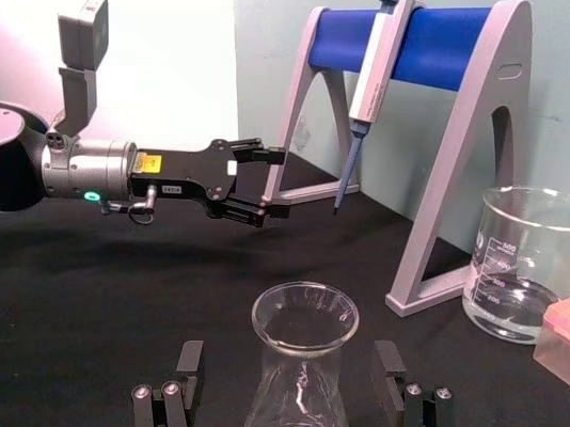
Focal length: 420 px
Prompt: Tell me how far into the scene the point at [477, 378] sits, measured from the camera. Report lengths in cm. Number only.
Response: 33.7

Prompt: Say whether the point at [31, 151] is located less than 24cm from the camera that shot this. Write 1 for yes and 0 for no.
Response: 0

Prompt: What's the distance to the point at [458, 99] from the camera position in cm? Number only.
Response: 35.6

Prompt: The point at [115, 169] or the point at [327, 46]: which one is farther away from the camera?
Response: point at [327, 46]

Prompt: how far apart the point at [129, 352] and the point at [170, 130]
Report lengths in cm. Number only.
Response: 80.7

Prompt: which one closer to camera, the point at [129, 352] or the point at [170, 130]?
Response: point at [129, 352]

